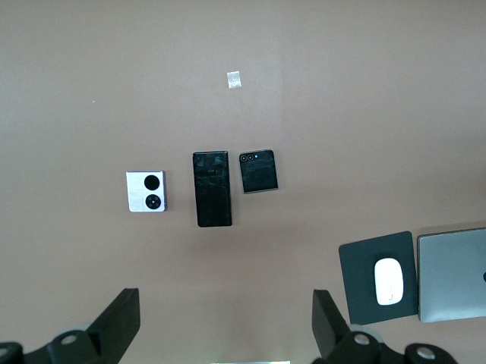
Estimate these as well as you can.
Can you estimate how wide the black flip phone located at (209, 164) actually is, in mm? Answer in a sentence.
A gripper closing on the black flip phone located at (209, 164) needs an opening of about 70 millimeters.
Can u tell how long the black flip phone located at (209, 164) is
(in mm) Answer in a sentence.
At its longest, the black flip phone located at (209, 164) measures roughly 157 millimeters.
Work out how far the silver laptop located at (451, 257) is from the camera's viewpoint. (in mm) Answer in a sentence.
The silver laptop located at (451, 257) appears at a camera distance of 640 millimeters.
